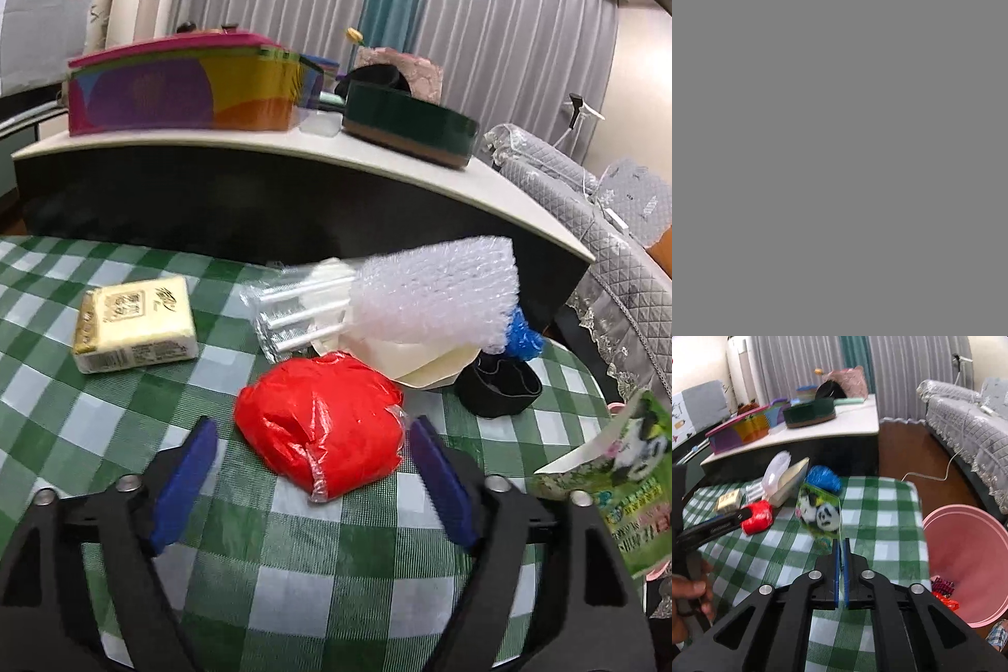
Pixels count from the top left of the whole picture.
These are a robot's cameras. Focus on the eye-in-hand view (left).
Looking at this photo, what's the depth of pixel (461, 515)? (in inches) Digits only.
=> 2.7
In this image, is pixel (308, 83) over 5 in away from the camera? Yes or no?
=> yes
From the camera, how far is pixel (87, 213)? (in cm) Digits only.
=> 20.9
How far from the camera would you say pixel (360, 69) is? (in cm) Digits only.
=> 47.5
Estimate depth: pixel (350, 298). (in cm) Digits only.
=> 17.2
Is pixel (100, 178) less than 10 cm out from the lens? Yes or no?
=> no
